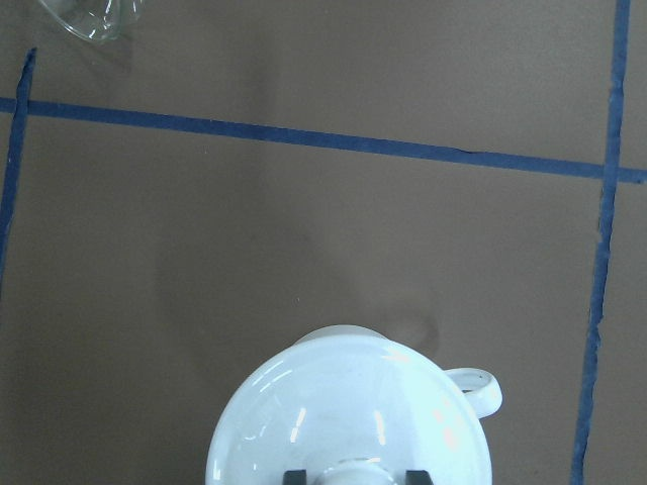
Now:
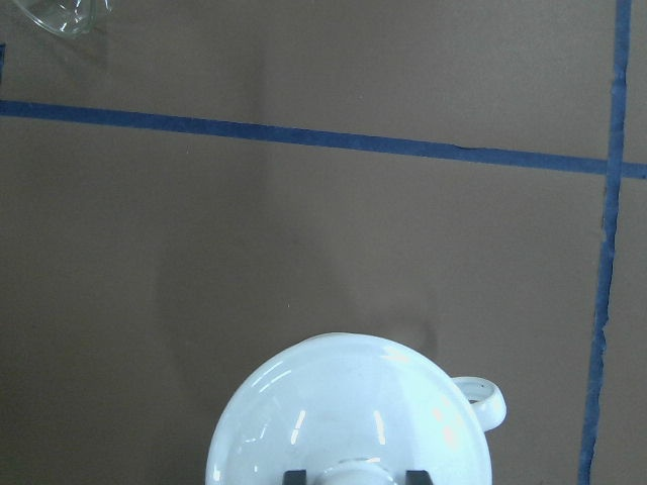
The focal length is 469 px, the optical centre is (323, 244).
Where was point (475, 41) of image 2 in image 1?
[479, 51]
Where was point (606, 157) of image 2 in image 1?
[602, 162]
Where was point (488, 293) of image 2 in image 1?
[488, 290]
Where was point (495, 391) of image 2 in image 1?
[492, 381]
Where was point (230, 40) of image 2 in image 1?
[248, 47]
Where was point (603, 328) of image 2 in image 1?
[597, 326]
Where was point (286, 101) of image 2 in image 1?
[299, 105]
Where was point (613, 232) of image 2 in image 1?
[608, 234]
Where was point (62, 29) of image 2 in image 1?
[91, 36]
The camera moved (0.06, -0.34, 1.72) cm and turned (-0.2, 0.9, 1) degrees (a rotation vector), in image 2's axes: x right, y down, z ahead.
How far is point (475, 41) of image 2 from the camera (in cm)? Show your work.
Same point in image 1: (479, 51)
Lens distortion: small
With the camera's turn undone = (479, 51) rotated by (0.2, -0.9, -1) degrees = (468, 47)
Shift in x = 468 - 475 = -7 px, too small to triangulate
Depth: about 30.2 cm
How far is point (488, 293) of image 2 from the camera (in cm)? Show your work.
Same point in image 1: (488, 290)
Lens distortion: small
With the camera's turn undone = (488, 290) rotated by (0.2, -0.9, -1) degrees = (480, 285)
Shift in x = 480 - 488 = -8 px, too small to triangulate
Depth: about 30.0 cm
